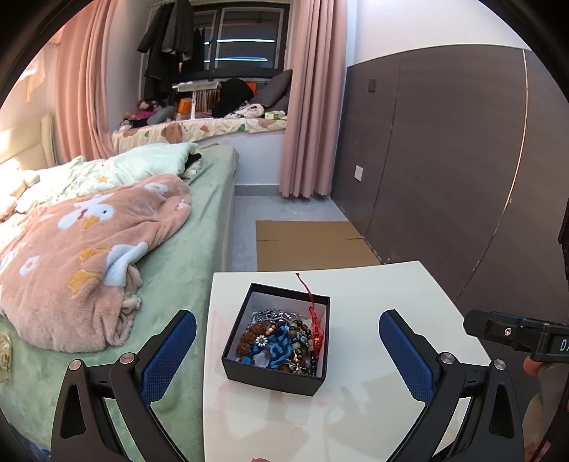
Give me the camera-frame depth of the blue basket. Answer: I don't see a blue basket.
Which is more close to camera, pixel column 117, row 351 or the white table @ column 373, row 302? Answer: pixel column 117, row 351
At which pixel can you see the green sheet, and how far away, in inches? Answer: column 185, row 256, 15.9 inches
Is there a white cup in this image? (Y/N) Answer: N
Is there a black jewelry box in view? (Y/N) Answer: Y
